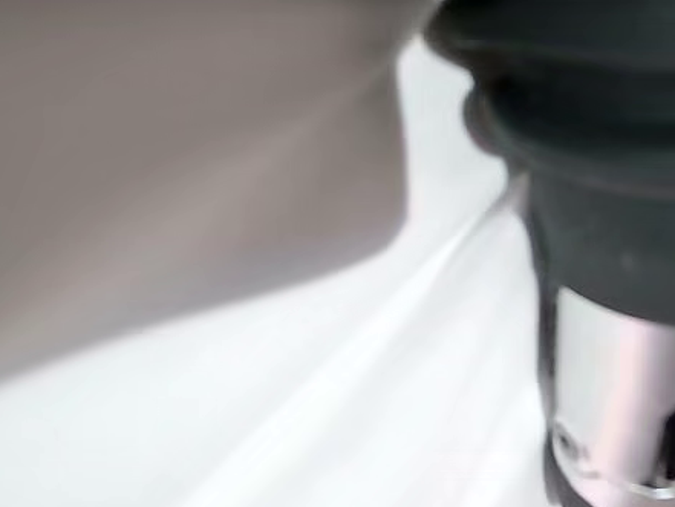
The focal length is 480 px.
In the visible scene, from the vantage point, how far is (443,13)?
0.446 ft

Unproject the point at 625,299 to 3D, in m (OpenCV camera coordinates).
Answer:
(0.098, 0.016, 0.162)

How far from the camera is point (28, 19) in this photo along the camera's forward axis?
0.107 m

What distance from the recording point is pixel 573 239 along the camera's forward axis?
160 mm

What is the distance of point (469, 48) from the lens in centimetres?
13.8

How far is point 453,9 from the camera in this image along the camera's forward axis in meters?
0.131

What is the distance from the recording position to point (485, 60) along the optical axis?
138 mm

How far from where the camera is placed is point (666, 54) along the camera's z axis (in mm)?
106

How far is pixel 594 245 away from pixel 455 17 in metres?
0.085

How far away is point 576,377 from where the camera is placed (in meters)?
0.196

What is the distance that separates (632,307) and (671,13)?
9.8cm

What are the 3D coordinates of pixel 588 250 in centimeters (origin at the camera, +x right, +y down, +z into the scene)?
(8.4, -0.1, 15.9)

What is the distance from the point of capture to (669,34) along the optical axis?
0.338 ft

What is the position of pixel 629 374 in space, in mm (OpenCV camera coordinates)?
(111, 46, 181)
